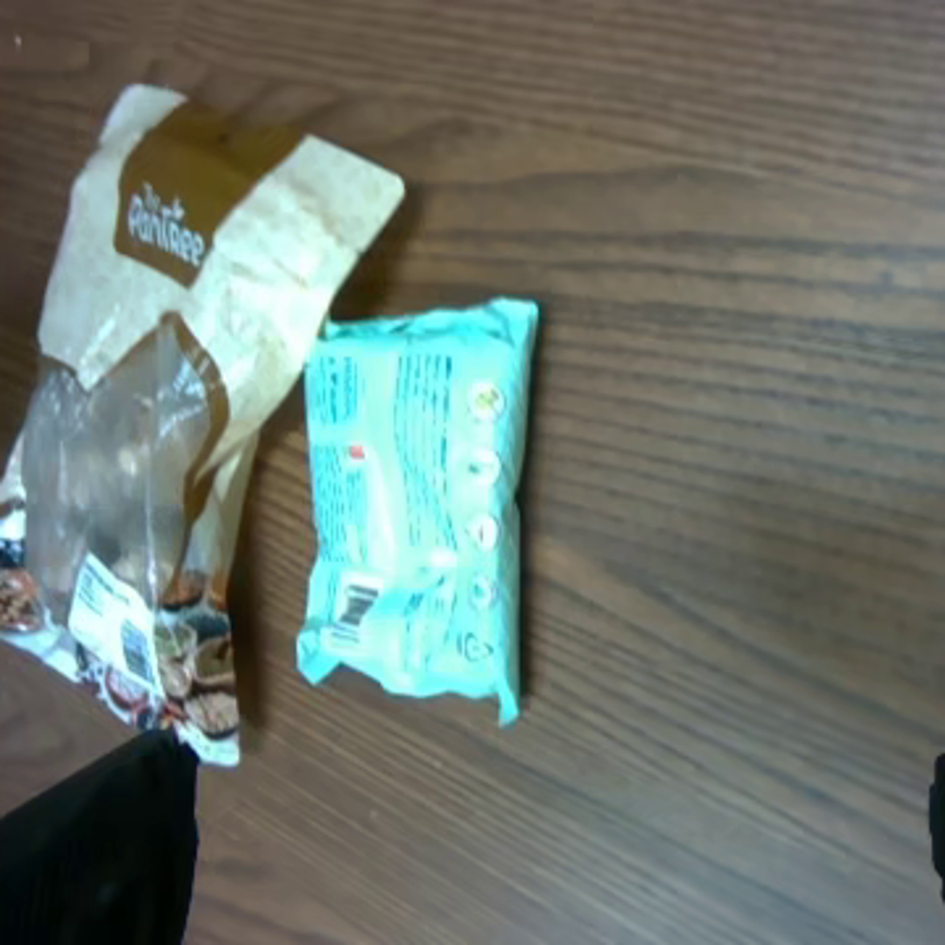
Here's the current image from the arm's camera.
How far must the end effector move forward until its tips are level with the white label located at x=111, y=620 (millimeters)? 173 mm
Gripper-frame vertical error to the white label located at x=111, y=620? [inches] 3.9 in down
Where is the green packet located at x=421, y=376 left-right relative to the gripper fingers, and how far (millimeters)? 50 mm left
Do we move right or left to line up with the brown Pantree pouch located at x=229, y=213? Left
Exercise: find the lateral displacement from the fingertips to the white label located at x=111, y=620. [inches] 6.5 in left
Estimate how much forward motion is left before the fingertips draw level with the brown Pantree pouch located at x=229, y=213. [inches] 8.0 in
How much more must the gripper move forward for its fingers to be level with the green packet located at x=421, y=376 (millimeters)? 169 mm
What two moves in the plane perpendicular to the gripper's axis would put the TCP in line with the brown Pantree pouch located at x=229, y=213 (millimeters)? 113 mm left and 34 mm up
